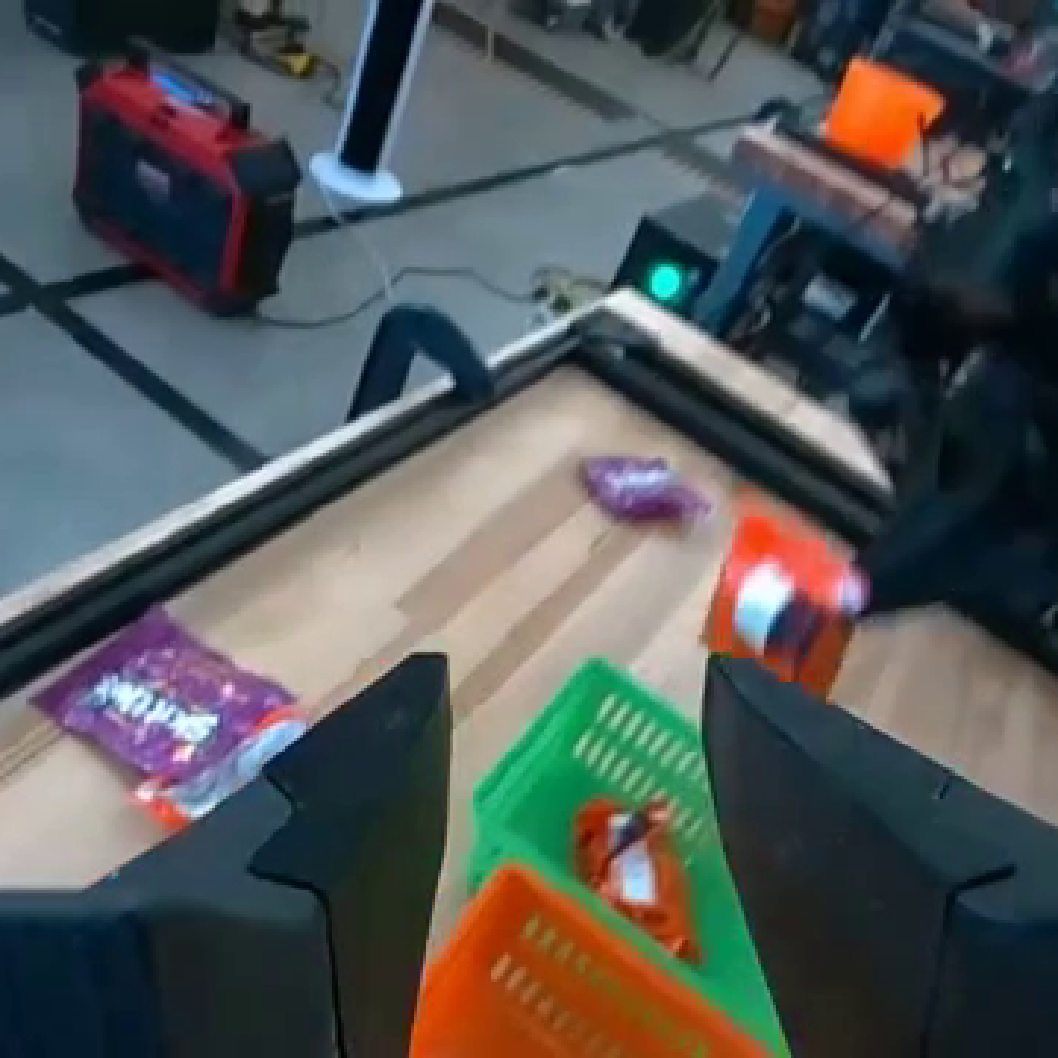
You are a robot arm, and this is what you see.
**Question:** To centre the purple packet at pixel column 160, row 700 in a zoomed-in view, which direction should the image itself be dragged, right or left?
**Answer:** right

**Question:** Suppose a robot drags the purple packet at pixel column 160, row 700 a little to the right. Relative to the image, is that toward the centre or away from the centre?
**Answer:** toward the centre

